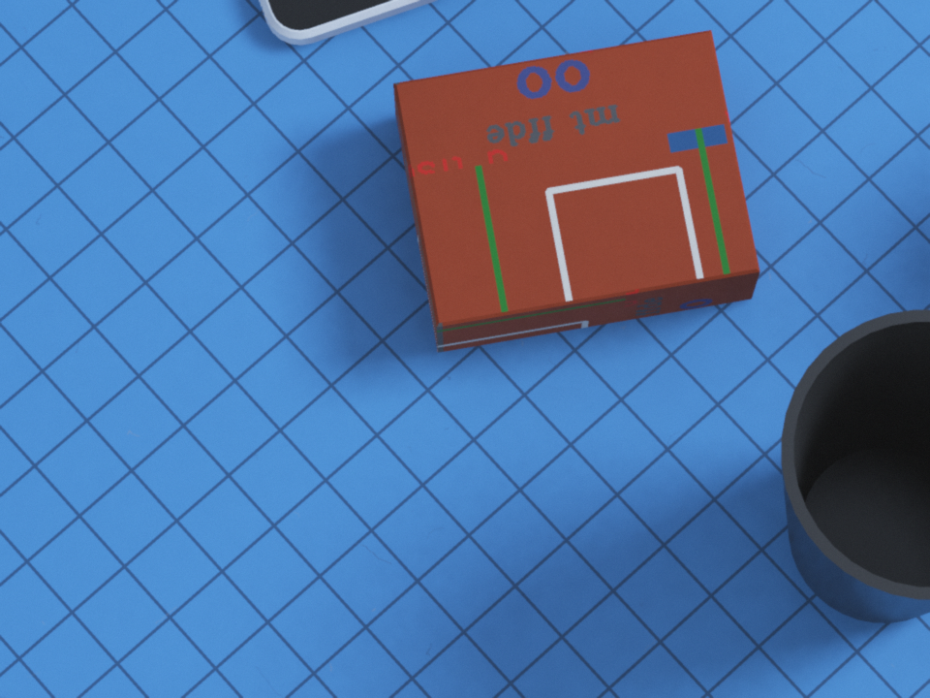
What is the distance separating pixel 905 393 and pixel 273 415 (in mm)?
170

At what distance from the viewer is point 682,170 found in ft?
3.038

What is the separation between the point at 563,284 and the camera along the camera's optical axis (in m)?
0.919

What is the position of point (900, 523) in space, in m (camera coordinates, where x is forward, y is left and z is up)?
(0.931, -0.115, -0.046)

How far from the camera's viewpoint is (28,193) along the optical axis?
0.956 metres

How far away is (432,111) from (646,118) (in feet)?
0.185

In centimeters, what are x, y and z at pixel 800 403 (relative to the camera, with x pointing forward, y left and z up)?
(83.9, -8.0, -1.3)

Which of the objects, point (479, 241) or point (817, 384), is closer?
point (817, 384)

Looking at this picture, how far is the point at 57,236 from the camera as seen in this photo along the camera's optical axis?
95.4 cm

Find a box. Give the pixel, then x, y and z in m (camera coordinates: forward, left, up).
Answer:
(575,191), at (0.925, -0.029, 0.041)

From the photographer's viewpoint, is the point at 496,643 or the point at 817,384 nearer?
the point at 817,384

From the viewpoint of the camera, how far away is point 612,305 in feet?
3.045

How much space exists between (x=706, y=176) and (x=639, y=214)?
2.0 centimetres

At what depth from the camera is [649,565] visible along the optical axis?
0.932 meters

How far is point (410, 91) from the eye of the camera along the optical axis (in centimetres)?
93.1

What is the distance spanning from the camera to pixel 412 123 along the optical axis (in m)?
0.929

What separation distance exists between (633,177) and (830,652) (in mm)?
135
